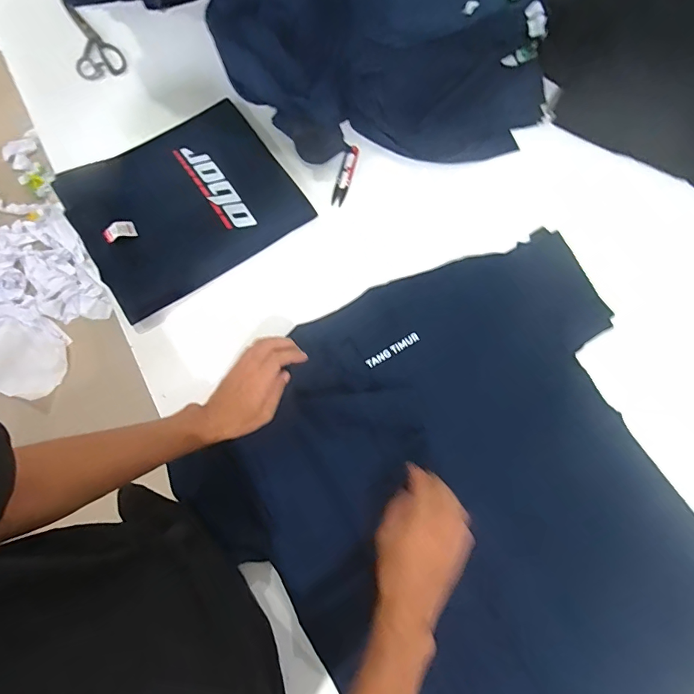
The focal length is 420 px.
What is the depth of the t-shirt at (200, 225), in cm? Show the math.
Endpoints: (89, 255), (269, 152)
Actual span ≈ 33.8 cm
Apparent span = sqrt((269 - 89)^2 + (255 - 152)^2) = 207 px
Distance from the camera = focal length * actual span / apparent span = 420 * 33.8 / 207 = 68.6 cm
